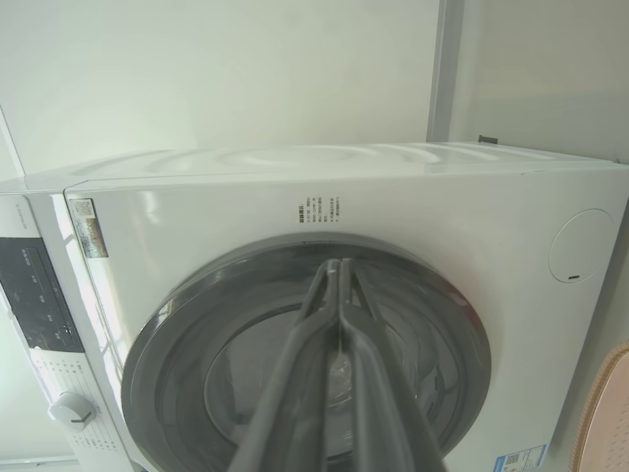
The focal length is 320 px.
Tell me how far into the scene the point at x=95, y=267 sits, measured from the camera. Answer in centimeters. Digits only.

41.0

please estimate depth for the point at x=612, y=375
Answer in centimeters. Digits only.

31.8

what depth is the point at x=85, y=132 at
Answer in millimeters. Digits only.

923

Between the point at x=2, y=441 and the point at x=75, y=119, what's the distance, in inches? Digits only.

45.8

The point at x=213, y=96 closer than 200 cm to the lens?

yes

